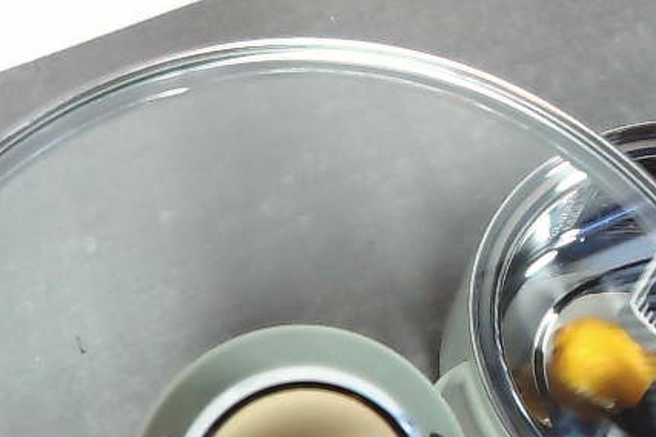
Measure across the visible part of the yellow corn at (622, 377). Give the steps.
Real size ≈ 4.6 cm
Opposite edges: (616, 413), (631, 336)
Apparent size = sqrt((631 - 616)^2 + (413 - 336)^2) = 78 px
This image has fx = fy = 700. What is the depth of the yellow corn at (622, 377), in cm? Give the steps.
Distance = focal length * real size / apparent size = 700 * 4.6 / 78 = 41.3 cm
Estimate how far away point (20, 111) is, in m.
0.621
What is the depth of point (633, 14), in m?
0.593
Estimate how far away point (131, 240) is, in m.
0.564
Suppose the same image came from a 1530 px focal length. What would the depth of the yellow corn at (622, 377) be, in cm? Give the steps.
Distance = focal length * real size / apparent size = 1530 * 4.6 / 78 = 90.2 cm
